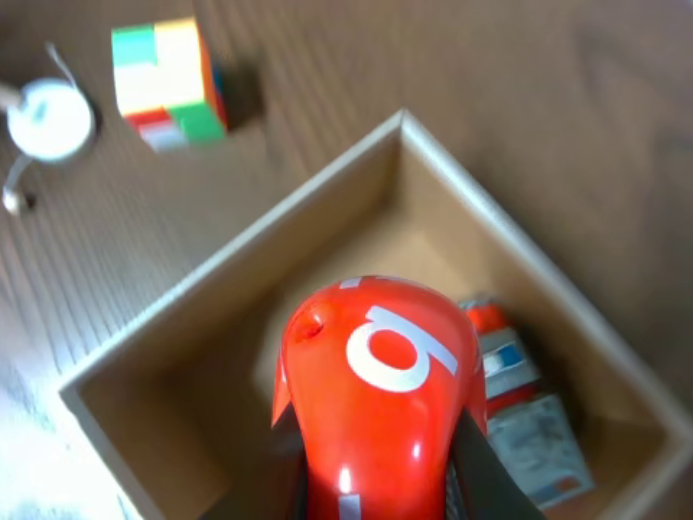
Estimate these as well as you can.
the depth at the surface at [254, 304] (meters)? 0.296 m, roughly.
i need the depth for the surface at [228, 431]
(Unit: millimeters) I'd estimate 282 mm.
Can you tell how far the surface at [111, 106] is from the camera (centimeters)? Estimated at 33.0 cm.
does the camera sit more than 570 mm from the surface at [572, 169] no
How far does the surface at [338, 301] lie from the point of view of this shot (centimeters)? Looks like 9.2 cm.
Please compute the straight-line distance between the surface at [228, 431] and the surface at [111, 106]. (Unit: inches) Roughly 9.1 in in a straight line.
